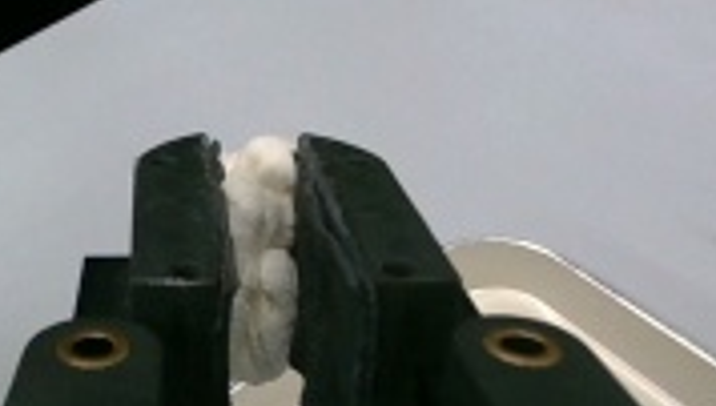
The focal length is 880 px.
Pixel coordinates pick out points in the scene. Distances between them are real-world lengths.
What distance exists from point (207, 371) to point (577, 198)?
0.276 meters

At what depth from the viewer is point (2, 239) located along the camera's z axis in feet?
1.266

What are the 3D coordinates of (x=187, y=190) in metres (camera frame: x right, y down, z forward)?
(-0.019, -0.001, 0.094)

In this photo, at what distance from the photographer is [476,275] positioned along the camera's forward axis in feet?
1.024

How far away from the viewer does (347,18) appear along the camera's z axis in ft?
1.515

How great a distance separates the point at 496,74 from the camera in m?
0.402

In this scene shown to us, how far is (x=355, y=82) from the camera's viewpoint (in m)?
0.419

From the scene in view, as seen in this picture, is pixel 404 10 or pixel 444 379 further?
pixel 404 10

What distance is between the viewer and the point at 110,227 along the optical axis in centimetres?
37.8

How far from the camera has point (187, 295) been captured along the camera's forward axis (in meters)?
0.077

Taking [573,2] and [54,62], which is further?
[54,62]

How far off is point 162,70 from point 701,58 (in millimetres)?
254

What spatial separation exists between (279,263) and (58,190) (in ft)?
1.082

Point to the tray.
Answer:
[613,351]

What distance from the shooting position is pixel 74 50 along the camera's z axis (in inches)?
19.82

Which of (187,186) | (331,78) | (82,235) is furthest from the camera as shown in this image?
(331,78)

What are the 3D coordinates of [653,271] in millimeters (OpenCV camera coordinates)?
(93, 21, 309)

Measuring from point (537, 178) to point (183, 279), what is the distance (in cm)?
28.5
